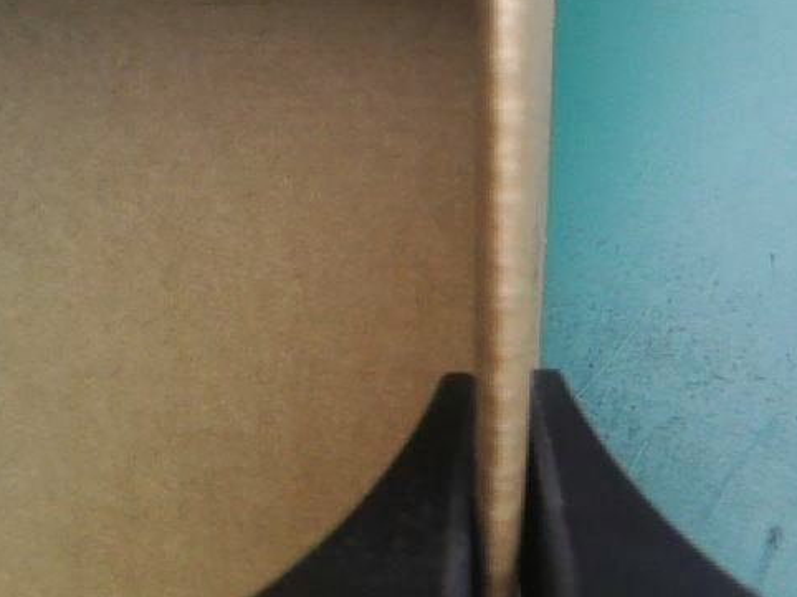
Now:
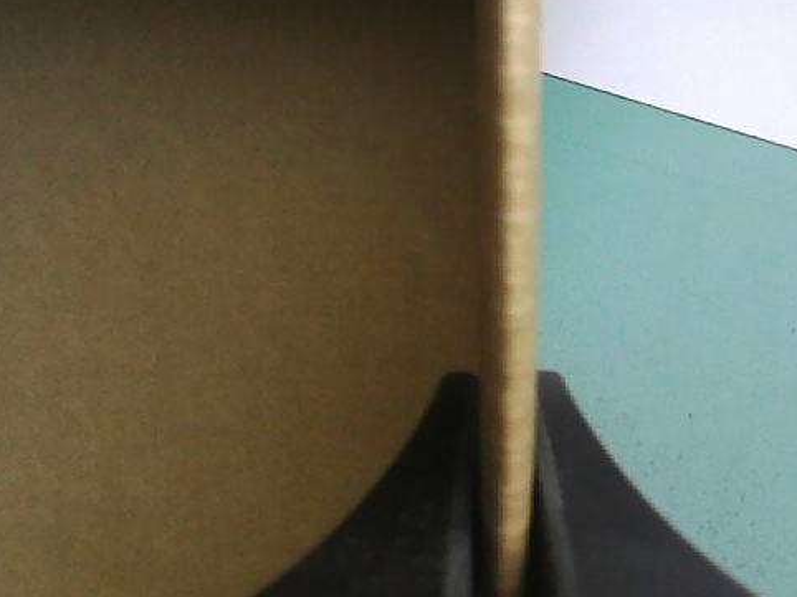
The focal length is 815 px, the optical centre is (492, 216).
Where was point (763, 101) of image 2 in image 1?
out of view
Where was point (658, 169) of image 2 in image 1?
[747, 13]
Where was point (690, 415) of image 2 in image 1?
[769, 256]
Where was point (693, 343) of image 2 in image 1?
[777, 185]
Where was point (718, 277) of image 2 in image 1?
out of view
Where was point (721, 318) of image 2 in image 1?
out of view
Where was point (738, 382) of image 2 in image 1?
out of view
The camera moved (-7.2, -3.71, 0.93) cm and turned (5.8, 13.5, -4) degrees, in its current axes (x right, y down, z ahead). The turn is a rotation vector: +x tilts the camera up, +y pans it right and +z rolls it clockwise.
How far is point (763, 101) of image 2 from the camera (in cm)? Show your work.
Match in image 1: out of view, so can't triangulate
Estimated depth ≈ 61.0 cm
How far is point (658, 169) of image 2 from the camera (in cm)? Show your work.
Match in image 1: (747, 13)
Lens distortion: small
Corrected for the turn = (747, 13) rotated by (-5.8, -13.5, 4) degrees = (554, 117)
Parallax in x = 554 − 658 = -104 px
Pixels from centre = 554 − 492 = 62 px
Depth = (focal length × move right − pixels from centre × move ahead) / parallax = (815 × (-7.2) − 62 × 0.93) / (-104) = (-5868 − 57.66) / (-104) = -5925.66 / (-104) = 57.0 cm
